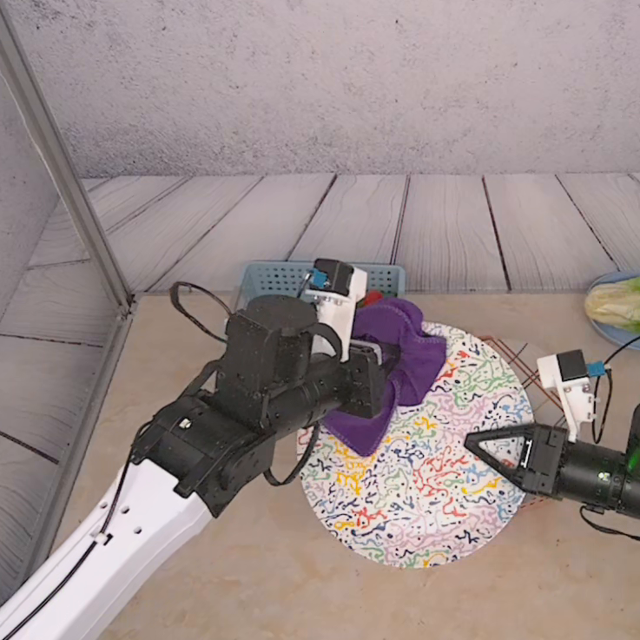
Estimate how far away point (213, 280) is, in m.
1.248
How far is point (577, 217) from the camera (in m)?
1.148
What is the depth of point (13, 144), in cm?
94.6
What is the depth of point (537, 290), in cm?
126.5
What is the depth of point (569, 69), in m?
0.949
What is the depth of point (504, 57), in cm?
93.9
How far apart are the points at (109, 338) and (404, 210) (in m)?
0.606
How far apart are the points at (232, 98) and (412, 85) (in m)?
0.269
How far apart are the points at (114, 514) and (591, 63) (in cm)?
86.2
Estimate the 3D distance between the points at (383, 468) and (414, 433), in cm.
4.9
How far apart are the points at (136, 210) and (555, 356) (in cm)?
81.1
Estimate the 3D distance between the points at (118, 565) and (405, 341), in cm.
34.5
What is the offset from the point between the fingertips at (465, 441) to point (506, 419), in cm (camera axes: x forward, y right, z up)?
0.0, 4.3, 2.2
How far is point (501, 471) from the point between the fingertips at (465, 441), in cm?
5.3
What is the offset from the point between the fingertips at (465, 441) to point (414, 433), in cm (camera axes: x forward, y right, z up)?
1.9, -5.1, 0.5
